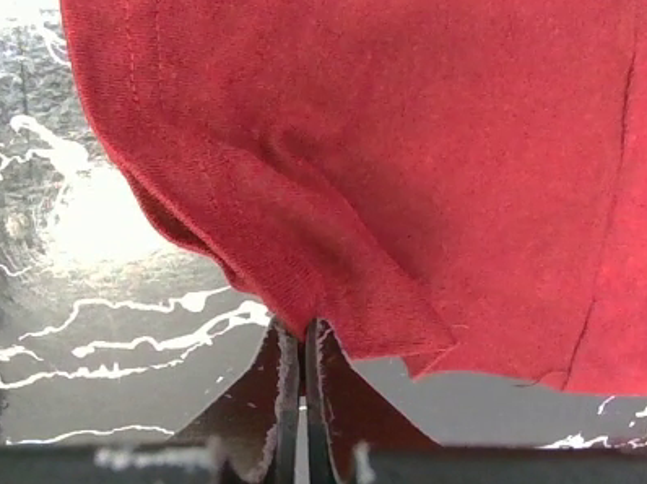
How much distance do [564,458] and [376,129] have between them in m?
0.146

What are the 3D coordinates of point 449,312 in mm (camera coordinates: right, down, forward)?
(41, 23, 209)

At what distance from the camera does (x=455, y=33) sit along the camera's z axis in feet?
0.541

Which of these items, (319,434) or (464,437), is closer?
(319,434)

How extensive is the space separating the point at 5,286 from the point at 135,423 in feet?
0.217

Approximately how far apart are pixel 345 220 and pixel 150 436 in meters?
0.106

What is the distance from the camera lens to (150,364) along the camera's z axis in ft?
0.663

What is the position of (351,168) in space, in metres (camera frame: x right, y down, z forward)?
(0.008, -0.021, 0.178)

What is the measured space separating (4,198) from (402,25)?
0.369 feet

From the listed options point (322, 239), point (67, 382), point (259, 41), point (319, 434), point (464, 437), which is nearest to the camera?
point (319, 434)

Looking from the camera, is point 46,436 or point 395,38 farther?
point 46,436

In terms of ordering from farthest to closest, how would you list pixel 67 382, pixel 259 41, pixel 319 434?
pixel 67 382 → pixel 259 41 → pixel 319 434

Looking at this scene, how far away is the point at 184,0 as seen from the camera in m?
0.147

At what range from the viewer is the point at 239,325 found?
0.201m

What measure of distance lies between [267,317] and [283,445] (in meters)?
0.123

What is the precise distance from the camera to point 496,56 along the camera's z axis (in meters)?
0.170

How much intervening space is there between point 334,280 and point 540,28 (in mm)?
87

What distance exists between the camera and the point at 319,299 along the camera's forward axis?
0.580 feet

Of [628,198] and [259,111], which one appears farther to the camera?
[628,198]

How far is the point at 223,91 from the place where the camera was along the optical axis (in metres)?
0.160

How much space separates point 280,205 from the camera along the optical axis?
171 mm

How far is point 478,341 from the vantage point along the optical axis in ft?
0.716

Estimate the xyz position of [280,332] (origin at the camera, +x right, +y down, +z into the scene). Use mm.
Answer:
(-9, 19, 133)
